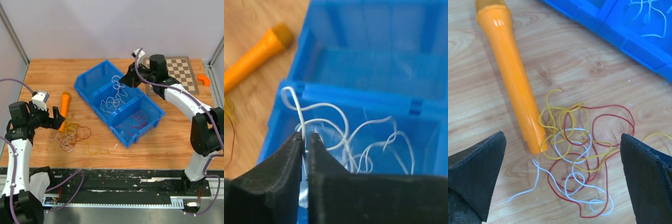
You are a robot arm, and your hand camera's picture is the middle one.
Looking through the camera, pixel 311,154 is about 102 millimetres away.
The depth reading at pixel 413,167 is 325 millimetres.
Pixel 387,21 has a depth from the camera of 338 millimetres.
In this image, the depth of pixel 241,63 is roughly 435 millimetres.
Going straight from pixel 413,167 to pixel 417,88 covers 120 millimetres.
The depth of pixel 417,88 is 367 millimetres.
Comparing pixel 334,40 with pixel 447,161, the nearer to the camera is pixel 447,161.
